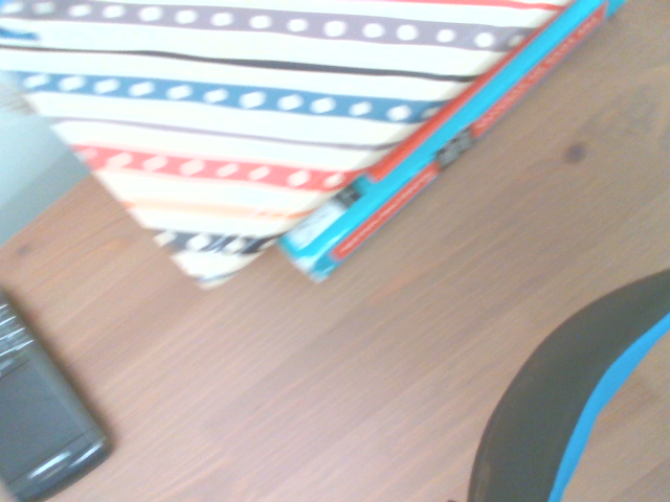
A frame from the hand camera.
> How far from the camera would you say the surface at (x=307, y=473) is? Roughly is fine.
Approx. 0.29 metres
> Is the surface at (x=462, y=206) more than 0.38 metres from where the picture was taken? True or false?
False
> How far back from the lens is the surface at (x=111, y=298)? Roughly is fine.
Approx. 0.31 metres
